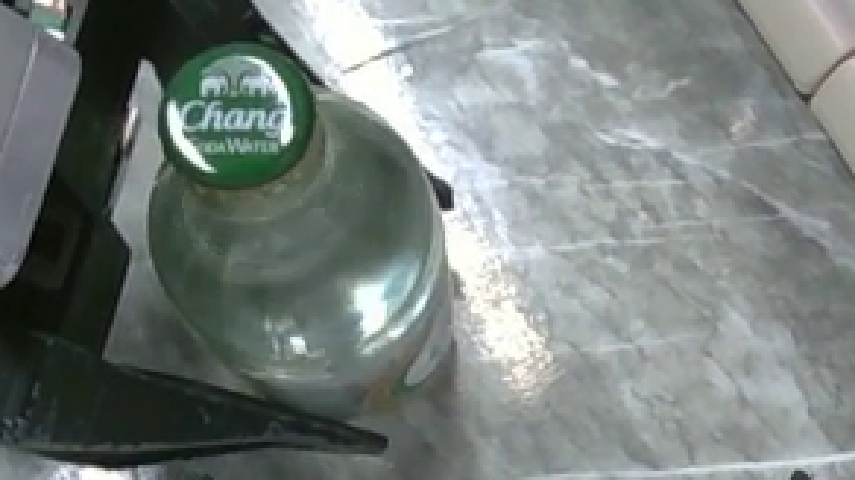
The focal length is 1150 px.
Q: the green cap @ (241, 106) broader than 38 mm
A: nope
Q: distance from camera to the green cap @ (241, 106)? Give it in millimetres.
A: 195 mm
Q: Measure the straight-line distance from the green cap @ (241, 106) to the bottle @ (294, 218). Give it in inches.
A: 1.0 in
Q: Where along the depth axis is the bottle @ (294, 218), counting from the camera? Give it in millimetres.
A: 213 mm
